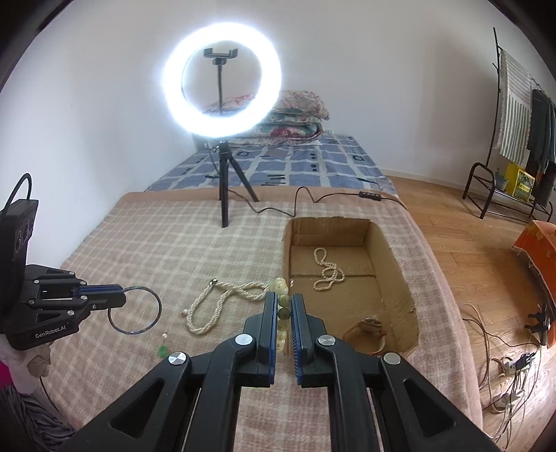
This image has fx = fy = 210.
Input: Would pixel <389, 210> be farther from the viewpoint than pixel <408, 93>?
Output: No.
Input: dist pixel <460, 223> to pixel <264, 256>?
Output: Estimated: 56.1 in.
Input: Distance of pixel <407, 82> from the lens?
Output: Around 42.2 in.
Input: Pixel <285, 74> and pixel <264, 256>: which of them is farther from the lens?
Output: Pixel <285, 74>, I'd say.
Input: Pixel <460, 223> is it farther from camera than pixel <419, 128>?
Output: No.
